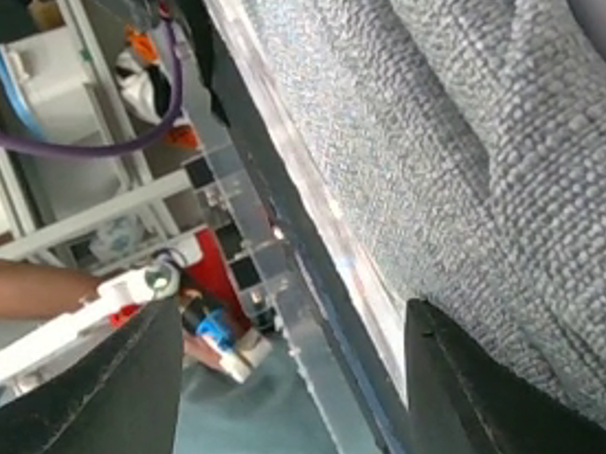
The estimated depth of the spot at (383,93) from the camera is 108 mm.
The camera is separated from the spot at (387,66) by 105 mm.
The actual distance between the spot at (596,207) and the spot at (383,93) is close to 38 mm.
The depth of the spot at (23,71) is 2299 mm.
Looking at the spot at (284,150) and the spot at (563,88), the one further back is the spot at (284,150).
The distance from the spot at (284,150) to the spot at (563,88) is 240 mm.
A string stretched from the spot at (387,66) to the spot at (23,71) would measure 2352 mm.
